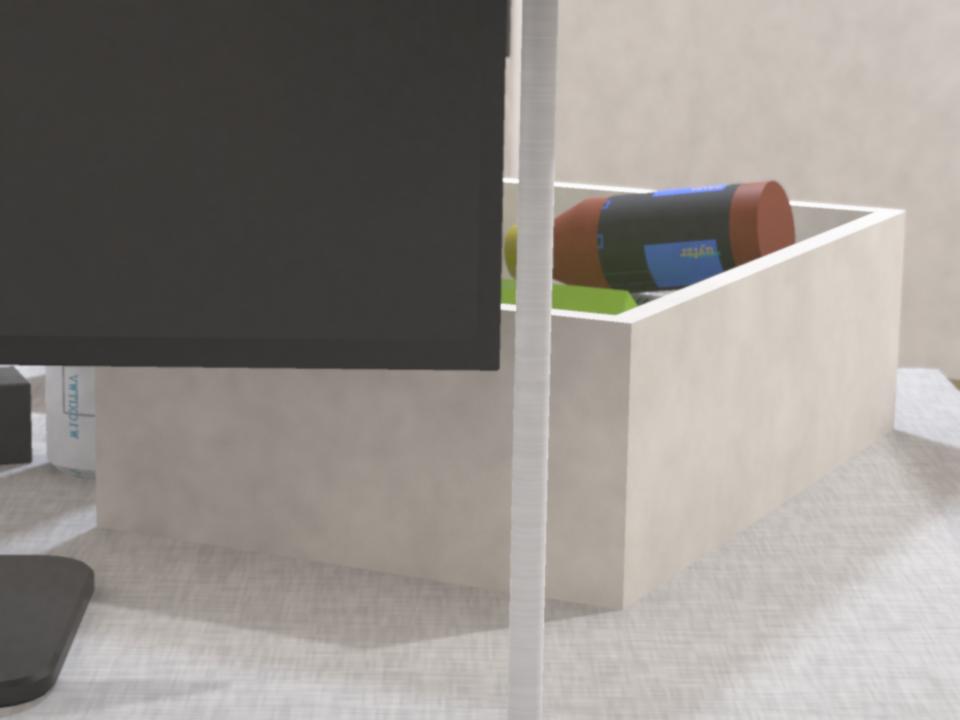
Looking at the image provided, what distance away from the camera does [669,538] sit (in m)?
1.062

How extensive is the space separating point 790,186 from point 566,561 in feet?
12.755

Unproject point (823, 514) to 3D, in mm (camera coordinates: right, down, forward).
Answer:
(162, 73, 1177)

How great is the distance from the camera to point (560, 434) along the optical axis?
102.1cm

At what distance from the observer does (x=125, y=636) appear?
976 mm

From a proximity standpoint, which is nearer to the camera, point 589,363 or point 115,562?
point 589,363

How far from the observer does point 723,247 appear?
1244 mm

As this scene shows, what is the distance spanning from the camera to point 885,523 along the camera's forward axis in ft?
3.815

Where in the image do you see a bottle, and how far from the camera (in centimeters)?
(665, 236), 125.8 centimeters

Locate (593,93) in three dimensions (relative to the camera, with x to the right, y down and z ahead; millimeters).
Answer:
(235, -553, 5160)

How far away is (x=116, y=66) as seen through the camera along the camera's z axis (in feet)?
3.032

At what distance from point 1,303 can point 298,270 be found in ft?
0.370

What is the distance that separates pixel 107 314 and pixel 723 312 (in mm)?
290

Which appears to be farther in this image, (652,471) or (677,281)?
(677,281)

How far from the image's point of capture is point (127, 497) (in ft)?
3.683

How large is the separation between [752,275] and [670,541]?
13.6 cm

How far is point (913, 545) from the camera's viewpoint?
1.126 m

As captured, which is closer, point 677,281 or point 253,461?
point 253,461
